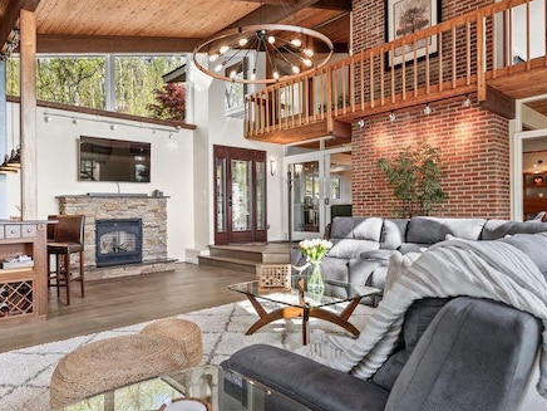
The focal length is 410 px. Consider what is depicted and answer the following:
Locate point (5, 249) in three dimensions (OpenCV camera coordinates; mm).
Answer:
(-2778, 454, 3964)

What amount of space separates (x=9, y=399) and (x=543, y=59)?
19.8 ft

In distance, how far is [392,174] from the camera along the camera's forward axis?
21.4ft

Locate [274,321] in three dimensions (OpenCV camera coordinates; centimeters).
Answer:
(-1, 98, 350)

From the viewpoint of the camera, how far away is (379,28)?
734 centimetres

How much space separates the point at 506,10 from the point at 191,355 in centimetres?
571

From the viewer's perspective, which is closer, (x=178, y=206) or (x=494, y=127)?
(x=494, y=127)

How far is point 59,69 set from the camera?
686cm

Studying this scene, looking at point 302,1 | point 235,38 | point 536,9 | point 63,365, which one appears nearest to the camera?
point 63,365

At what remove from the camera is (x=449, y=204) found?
20.7 ft

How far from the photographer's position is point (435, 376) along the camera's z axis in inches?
40.3

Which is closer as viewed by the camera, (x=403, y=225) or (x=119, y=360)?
(x=119, y=360)

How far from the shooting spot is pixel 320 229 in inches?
360

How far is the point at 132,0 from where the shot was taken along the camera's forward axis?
5929 mm

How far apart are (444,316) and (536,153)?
10057 millimetres

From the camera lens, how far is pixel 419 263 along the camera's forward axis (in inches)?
49.0

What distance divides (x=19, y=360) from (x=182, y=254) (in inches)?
223

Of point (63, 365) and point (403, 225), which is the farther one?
point (403, 225)

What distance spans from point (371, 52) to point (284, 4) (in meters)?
1.54

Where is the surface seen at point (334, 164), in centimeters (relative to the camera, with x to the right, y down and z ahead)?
(129, -91, 918)

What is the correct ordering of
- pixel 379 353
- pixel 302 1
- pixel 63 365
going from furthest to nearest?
pixel 302 1 → pixel 63 365 → pixel 379 353

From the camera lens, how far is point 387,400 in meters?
1.19

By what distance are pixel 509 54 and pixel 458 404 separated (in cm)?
563
